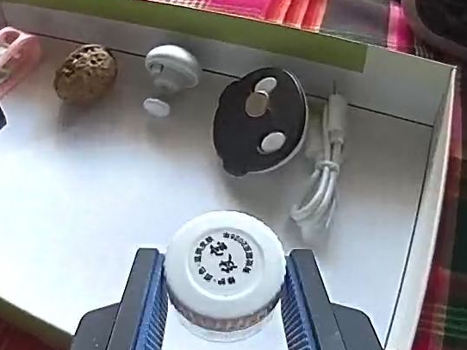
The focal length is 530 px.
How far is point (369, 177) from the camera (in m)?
0.205
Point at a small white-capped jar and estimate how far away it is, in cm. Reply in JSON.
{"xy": [225, 274], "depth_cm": 11.1}
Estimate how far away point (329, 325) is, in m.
0.090
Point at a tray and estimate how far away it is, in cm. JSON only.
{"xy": [68, 209], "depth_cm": 20.4}
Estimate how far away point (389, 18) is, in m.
0.280
